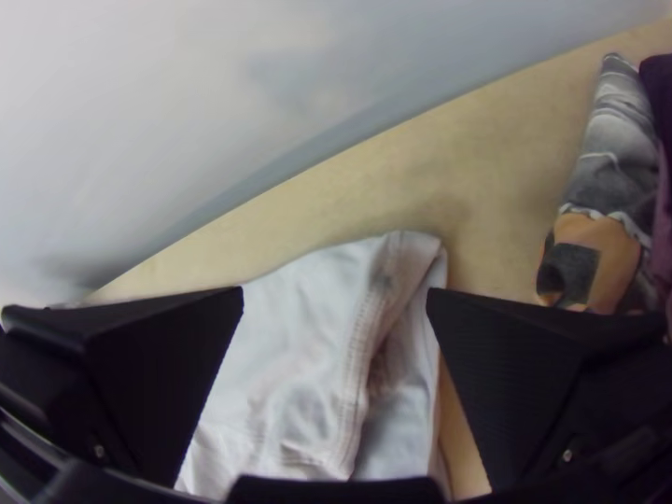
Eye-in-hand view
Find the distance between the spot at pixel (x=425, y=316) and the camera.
163 mm

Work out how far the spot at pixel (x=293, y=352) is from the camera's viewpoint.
194 mm

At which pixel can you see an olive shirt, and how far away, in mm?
I can't tell, because I don't see any olive shirt.

